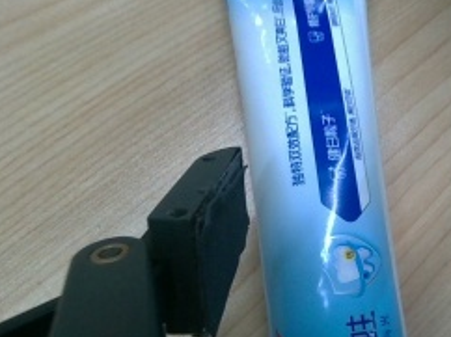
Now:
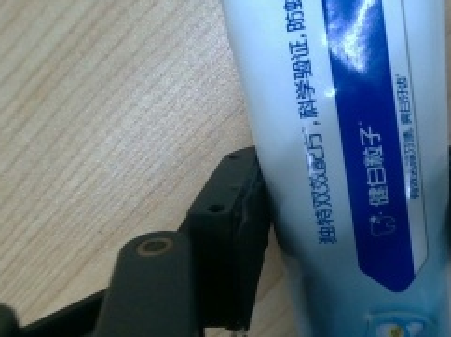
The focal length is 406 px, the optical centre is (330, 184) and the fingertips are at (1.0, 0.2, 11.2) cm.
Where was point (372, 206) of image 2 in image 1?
[330, 160]
